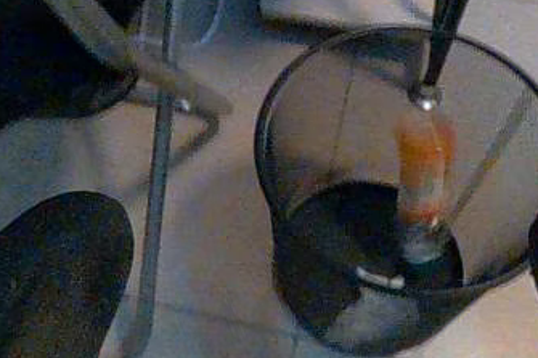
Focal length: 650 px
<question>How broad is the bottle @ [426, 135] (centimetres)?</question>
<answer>Approximately 5.0cm</answer>
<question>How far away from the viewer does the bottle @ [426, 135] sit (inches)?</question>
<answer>Approximately 25.4in</answer>
